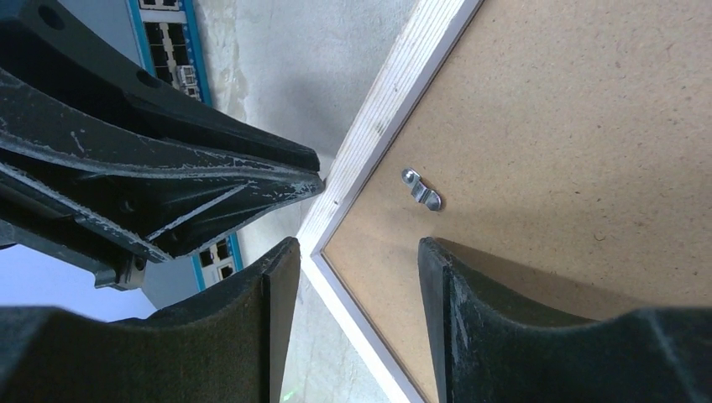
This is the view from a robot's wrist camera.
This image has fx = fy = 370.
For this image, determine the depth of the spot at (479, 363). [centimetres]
7.3 centimetres
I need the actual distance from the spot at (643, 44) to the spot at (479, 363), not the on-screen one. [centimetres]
8.5 centimetres
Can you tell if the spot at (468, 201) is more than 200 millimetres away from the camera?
no
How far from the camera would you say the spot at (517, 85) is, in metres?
0.110 metres
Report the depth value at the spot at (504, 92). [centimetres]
11.3 centimetres
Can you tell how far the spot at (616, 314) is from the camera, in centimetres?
10.9 centimetres
